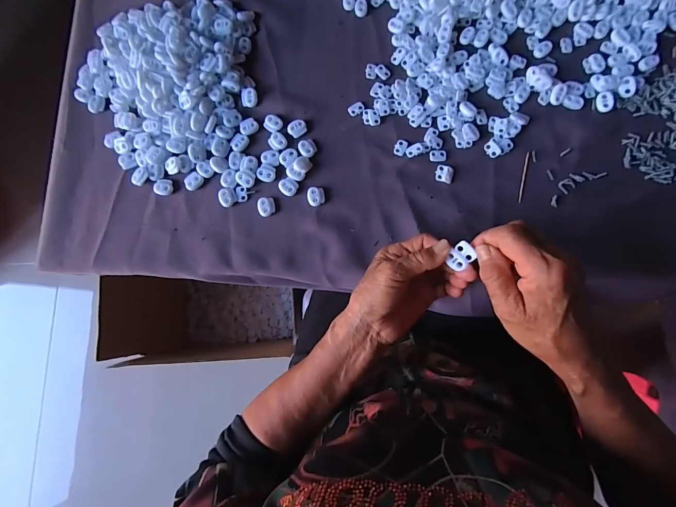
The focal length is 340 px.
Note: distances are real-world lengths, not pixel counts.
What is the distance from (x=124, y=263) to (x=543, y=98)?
51.8cm

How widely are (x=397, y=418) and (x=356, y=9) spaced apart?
46.2cm

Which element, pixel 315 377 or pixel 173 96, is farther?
pixel 173 96

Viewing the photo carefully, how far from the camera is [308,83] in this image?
406 millimetres

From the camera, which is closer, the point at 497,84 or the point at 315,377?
the point at 315,377

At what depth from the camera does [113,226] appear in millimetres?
400

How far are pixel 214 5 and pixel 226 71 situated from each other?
3.63 inches

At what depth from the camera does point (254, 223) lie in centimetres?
38.6

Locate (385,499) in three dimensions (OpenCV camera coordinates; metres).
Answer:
(0.030, 0.156, 0.213)

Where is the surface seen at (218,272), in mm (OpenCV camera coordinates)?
(-137, 22, 387)

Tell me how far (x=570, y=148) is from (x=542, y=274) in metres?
0.227

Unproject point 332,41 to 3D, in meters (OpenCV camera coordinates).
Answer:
(-0.007, -0.260, 0.414)

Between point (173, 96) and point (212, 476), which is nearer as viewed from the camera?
point (212, 476)

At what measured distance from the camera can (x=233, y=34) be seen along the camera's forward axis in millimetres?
411

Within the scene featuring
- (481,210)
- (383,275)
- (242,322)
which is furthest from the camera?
(242,322)

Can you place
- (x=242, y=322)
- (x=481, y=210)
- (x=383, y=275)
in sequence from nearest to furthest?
1. (x=383, y=275)
2. (x=481, y=210)
3. (x=242, y=322)

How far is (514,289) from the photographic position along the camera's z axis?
0.834 feet

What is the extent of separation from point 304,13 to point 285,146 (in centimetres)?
17.7

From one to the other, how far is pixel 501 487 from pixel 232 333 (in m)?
0.758

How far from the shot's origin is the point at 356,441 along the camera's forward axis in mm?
274

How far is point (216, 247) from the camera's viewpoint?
0.386 meters

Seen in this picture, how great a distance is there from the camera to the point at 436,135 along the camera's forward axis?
0.386 m

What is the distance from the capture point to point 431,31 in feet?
1.311
